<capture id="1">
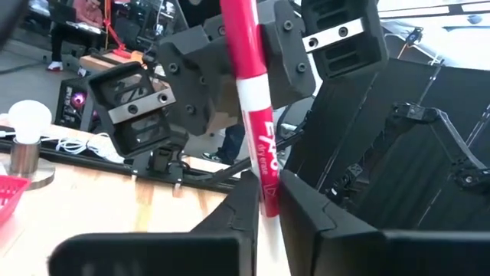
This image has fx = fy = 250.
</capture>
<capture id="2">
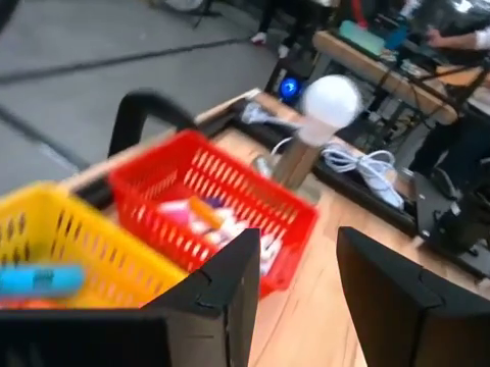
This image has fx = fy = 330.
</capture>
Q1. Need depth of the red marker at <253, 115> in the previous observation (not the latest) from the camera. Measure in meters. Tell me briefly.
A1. Roughly 0.089 m.

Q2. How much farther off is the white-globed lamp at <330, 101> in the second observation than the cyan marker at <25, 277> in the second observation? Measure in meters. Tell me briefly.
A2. Estimated 0.145 m.

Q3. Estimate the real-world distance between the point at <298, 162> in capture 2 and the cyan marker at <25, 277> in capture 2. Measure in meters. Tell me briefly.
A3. 0.273 m or so.

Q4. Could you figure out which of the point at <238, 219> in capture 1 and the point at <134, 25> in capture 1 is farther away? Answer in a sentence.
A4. I think the point at <134, 25> in capture 1.

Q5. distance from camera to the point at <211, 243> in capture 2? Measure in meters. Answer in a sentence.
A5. The depth is 0.237 m.

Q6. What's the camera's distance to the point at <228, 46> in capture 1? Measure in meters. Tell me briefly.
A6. Approximately 0.083 m.

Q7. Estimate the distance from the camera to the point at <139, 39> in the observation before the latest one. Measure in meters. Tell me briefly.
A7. Estimated at 3.144 m.

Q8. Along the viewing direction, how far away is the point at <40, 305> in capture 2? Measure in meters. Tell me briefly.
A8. About 0.203 m from the camera.

